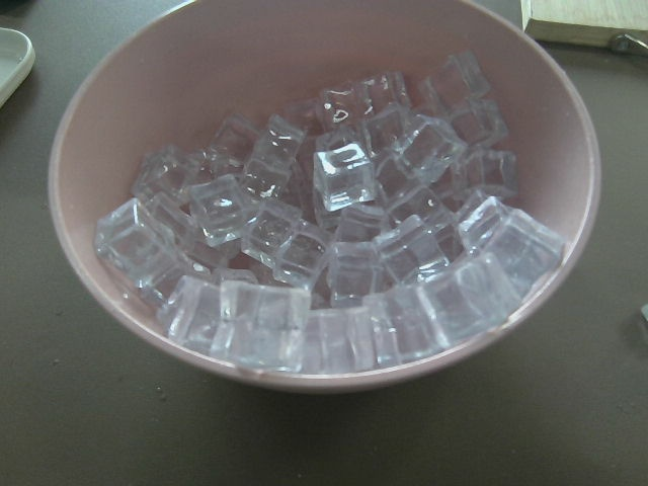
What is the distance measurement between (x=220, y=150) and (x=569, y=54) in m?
0.27

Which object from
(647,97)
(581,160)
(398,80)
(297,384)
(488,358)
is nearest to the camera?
(297,384)

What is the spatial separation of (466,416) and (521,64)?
15.9cm

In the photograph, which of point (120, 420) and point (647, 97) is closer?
point (120, 420)

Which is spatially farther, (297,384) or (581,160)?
(581,160)

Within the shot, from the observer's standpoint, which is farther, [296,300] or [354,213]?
[354,213]

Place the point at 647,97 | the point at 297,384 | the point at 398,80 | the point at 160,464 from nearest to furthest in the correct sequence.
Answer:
the point at 297,384 < the point at 160,464 < the point at 398,80 < the point at 647,97

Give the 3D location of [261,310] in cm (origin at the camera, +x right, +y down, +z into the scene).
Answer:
(-2.0, 2.1, 15.2)

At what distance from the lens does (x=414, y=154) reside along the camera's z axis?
220 mm

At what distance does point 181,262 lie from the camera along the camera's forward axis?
0.19 metres

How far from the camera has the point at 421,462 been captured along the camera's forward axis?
0.21 meters

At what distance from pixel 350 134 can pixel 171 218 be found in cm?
10.0

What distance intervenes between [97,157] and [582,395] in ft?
0.80

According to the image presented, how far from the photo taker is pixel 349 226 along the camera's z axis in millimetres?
215

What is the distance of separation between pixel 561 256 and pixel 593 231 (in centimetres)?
14.0

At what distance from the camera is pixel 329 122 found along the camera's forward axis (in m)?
0.26

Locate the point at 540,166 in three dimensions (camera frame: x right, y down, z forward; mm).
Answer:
(92, -34, 202)

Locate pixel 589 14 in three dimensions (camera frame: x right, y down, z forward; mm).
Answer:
(192, -167, 338)

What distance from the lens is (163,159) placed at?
22.4cm

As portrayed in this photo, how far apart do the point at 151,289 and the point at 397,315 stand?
0.293 feet

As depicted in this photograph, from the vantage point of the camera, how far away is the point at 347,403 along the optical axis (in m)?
0.22

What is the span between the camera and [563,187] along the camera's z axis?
184 mm

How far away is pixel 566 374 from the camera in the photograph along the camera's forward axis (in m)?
0.23
